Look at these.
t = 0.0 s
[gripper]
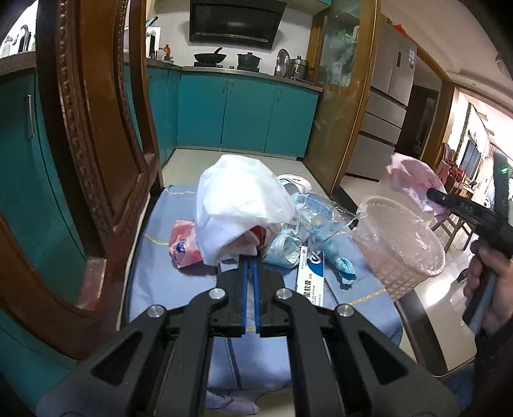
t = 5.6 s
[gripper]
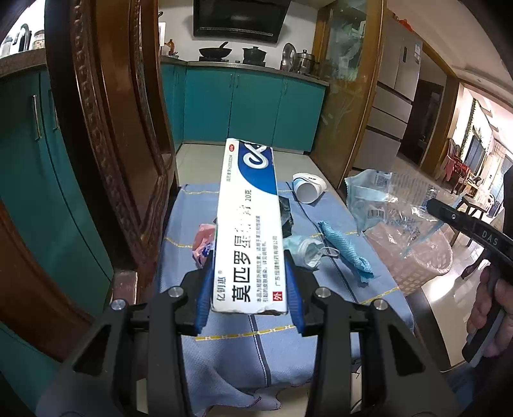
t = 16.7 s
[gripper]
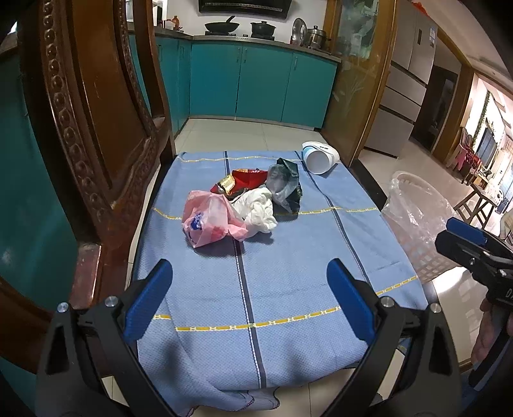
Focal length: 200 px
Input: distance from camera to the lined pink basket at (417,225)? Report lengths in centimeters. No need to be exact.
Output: 23 centimetres from the camera.
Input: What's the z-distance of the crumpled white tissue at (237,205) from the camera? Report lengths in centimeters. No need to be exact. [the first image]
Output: Close to 10 centimetres.
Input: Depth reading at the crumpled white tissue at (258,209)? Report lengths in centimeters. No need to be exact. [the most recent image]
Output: I'd say 24 centimetres.
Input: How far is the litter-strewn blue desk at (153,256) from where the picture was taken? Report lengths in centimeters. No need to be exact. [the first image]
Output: It's roughly 27 centimetres from the lens.
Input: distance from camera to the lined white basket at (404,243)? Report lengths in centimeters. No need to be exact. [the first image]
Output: I'd say 44 centimetres.
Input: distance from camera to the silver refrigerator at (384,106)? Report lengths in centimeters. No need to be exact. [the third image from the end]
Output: That's 144 centimetres.
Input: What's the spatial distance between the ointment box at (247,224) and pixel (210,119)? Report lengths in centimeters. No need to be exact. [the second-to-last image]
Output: My estimate is 174 centimetres.
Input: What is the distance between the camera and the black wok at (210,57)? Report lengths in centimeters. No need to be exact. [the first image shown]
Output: 141 centimetres or so.
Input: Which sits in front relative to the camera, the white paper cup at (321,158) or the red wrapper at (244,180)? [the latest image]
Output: That's the red wrapper.
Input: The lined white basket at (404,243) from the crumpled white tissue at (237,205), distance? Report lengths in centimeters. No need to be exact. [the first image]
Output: About 59 centimetres, straight-line.
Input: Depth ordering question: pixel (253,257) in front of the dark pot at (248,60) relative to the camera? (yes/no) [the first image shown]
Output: Yes.
